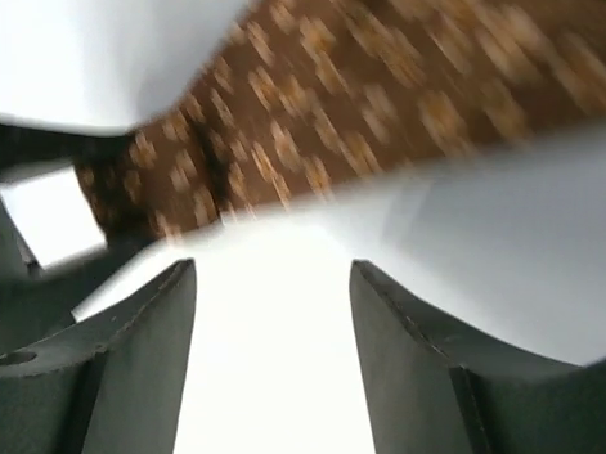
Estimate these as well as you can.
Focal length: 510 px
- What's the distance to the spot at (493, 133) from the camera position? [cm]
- approx. 12.6 centimetres
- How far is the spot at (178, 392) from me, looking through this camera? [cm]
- approx. 12.3 centimetres
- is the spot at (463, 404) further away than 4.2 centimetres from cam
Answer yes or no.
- yes
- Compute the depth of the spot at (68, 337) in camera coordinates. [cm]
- approx. 8.0 centimetres
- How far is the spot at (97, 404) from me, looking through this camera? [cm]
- approx. 6.7 centimetres
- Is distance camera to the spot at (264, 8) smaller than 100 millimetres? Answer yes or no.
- no
